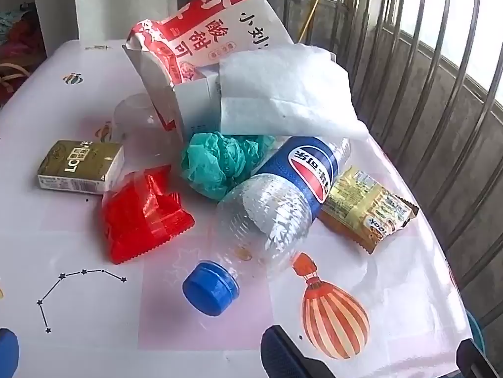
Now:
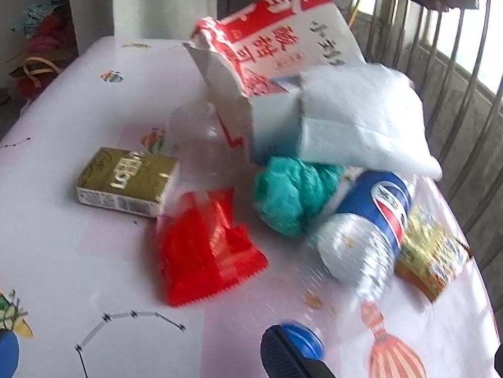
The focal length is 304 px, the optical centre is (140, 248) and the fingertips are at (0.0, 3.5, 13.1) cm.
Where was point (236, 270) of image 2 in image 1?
[166, 228]
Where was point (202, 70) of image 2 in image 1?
[137, 67]
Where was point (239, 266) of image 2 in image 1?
[169, 225]
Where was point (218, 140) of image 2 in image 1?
[156, 125]
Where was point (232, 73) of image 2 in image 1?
[161, 67]
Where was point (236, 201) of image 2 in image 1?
[172, 174]
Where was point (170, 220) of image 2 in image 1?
[112, 194]
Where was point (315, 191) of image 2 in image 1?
[234, 158]
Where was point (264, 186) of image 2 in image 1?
[186, 158]
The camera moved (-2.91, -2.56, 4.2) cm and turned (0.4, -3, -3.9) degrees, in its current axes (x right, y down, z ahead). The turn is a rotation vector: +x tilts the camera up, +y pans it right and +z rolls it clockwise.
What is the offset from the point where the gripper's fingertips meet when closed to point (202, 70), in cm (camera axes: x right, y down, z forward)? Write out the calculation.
Same point in image 1: (137, 67)
Lens distortion: too large to triangulate
Depth ≈ 21.7 cm
Right of the camera ≈ 5.2 cm
Down from the camera ≈ -14.7 cm
From the fingertips = (right, down, depth) - fingertips = (5.2, -14.7, 21.7) - (0.0, 3.5, 13.1) = (5.2, -18.2, 8.6) cm
Between the fingers? no
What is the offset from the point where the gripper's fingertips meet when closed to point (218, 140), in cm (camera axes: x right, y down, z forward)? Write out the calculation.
Same point in image 1: (156, 125)
Lens distortion: too large to triangulate
Depth ≈ 25.1 cm
Right of the camera ≈ 6.9 cm
Down from the camera ≈ -9.6 cm
From the fingertips = (right, down, depth) - fingertips = (6.9, -9.6, 25.1) - (0.0, 3.5, 13.1) = (6.9, -13.1, 12.0) cm
Between the fingers? no
